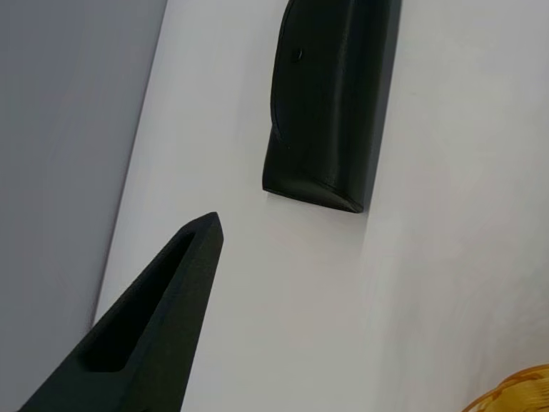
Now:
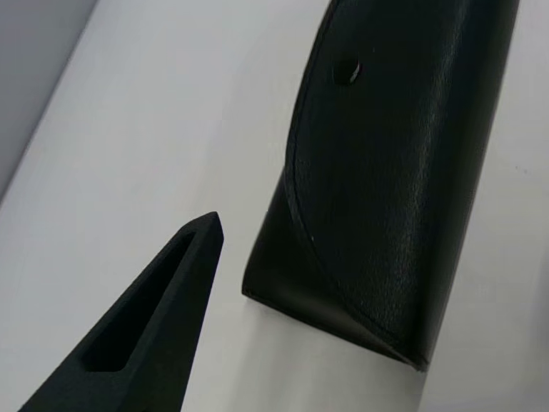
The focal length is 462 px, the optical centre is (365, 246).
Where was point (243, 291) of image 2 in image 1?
[264, 188]
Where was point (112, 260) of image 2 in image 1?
[191, 186]
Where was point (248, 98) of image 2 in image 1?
[252, 77]
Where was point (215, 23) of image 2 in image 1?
[226, 34]
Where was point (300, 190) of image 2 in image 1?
[279, 123]
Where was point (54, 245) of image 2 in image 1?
[158, 183]
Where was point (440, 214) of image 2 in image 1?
[352, 123]
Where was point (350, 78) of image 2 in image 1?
[298, 57]
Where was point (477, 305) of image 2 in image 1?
[392, 175]
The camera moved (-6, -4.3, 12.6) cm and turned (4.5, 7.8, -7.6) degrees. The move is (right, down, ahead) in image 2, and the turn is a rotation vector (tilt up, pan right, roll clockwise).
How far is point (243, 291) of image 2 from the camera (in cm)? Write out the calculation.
In image 1: (264, 188)
Lens distortion: small
Without the rotation = (264, 188) rotated by (-4.5, -7.8, 7.6) degrees = (203, 206)
Shift in y = 206 - 291 = -85 px
Pixels from centre = 206 - 246 = -40 px
Depth = (focal length * move down - pixels from centre * move ahead) / shift = (462 * (-4.3) - (-40) * 12.6) / (-85) = (-1986.6 - (-504)) / (-85) = -1482.6 / (-85) = 17.4 cm
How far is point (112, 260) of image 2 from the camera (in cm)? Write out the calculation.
In image 1: (191, 186)
Lens distortion: small
Without the rotation = (191, 186) rotated by (-4.5, -7.8, 7.6) degrees = (125, 192)
Shift in y = 192 - 260 = -68 px
Pixels from centre = 192 - 246 = -54 px
Depth = (focal length * move down - pixels from centre * move ahead) / shift = (462 * (-4.3) - (-54) * 12.6) / (-68) = (-1986.6 - (-680.4)) / (-68) = -1306.2 / (-68) = 19.2 cm
